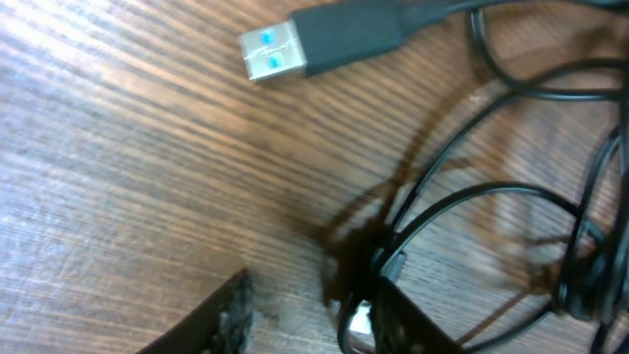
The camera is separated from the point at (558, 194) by 119mm.
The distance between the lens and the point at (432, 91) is 95mm.
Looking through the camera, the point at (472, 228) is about 113mm away.
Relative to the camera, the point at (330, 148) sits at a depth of 92mm.
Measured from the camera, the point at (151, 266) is 89mm away.
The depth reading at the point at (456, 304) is 122mm.
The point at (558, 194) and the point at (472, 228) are 38mm apart.
